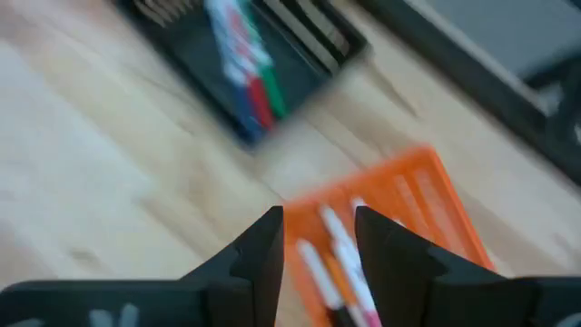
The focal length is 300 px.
Hey, is the orange basket located at x=404, y=187 within 80 mm of your fingertips right now? Write 1 for yes and 0 for no. 0
For alignment with the marker located at x=305, y=245, how much vertical motion in the tool frame does the gripper need? [mm] 77 mm down
What's the camera depth reading for the marker located at x=305, y=245? [mm] 218 mm
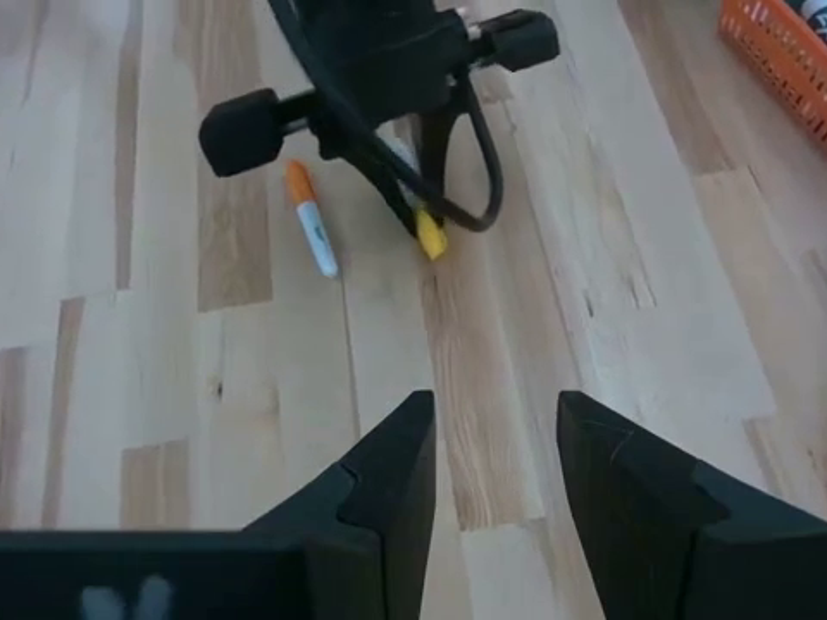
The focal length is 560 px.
Hey, is the marker located at x=300, y=192 within 100 mm of your fingertips right now? Write 1 for yes and 0 for no. 0
For alignment with the orange basket located at x=826, y=97, how much vertical motion in the tool frame does the gripper need? [mm] 60 mm up
What's the camera depth reading for the orange basket located at x=826, y=97? [mm] 317 mm
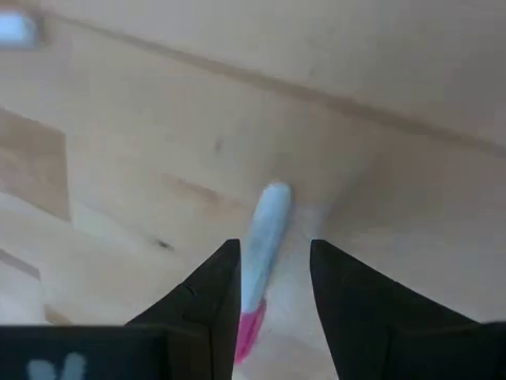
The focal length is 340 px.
What's the camera depth reading for the pink-and-white felt-tip marker located at x=260, y=244? [mm] 115 mm
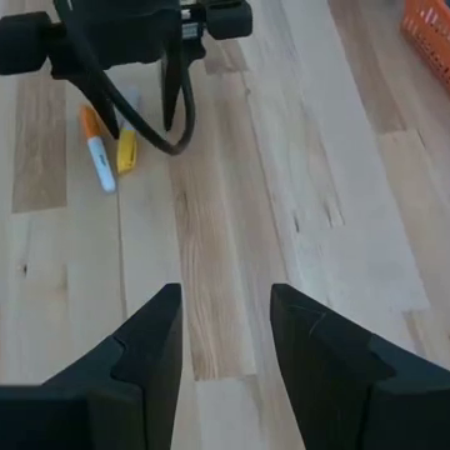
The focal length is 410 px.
What's the camera depth reading for the yellow marker located at x=126, y=145? [mm] 340 mm
